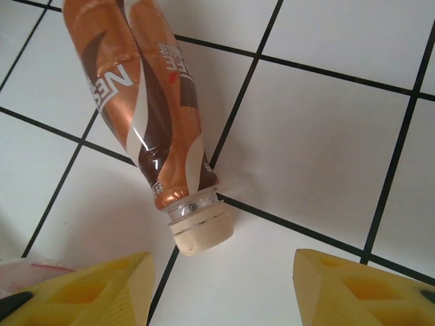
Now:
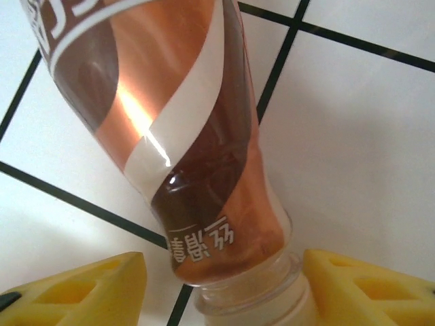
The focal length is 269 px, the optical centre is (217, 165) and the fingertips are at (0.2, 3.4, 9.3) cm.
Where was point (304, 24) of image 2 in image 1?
[262, 55]
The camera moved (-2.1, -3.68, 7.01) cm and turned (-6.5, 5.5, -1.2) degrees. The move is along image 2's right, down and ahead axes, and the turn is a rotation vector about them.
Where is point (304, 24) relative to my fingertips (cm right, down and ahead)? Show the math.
Match in image 1: (262, 55)
Lens distortion: small
With the camera's turn undone = (262, 55) rotated by (6.5, -5.5, 1.2) degrees = (240, 20)
Parallax in x = 240 − 304 = -64 px
Pixels from centre = 240 − 217 = 23 px
Depth = (focal length × move right − pixels from centre × move ahead) / parallax = (269 × (-2.1) − 23 × 7.01) / (-64) = (-564.9 − 161.23) / (-64) = -726.13 / (-64) = 11.3 cm
Right of the camera = (x − centre x) × depth / focal length = (304 − 217) × 11.3 / 269 = 3.7 cm
Down from the camera = (y − centre y) × depth / focal length = (24 − 165) × 11.3 / 269 = -5.9 cm
From the fingertips = (right, down, depth) − fingertips = (3.7, -5.9, 11.3) − (0.2, 3.4, 9.3) = (3.5, -9.3, 2.0) cm
Would closing now pinch that exact spot? no
